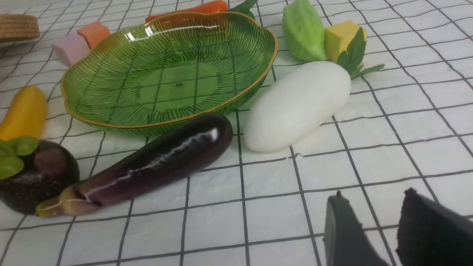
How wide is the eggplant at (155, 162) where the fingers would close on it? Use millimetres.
35
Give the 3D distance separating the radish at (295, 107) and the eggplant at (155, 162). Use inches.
5.1
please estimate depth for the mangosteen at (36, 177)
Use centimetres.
26.7
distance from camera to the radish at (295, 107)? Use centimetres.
29.5
